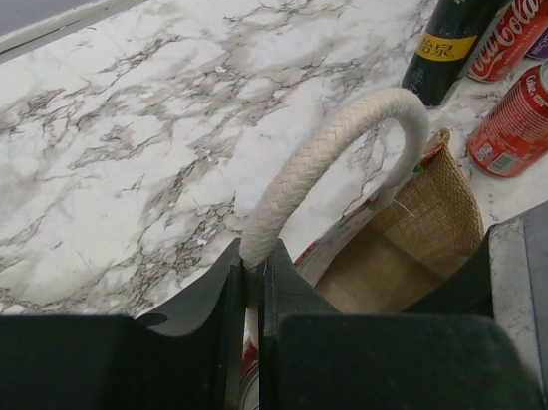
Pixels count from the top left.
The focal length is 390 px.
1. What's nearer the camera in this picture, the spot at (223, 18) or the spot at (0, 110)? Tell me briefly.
Looks like the spot at (0, 110).
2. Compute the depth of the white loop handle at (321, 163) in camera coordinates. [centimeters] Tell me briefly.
The camera is 9.6 cm from the white loop handle at (321, 163).
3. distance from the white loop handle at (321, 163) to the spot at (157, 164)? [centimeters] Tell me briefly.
My estimate is 31.7 cm.
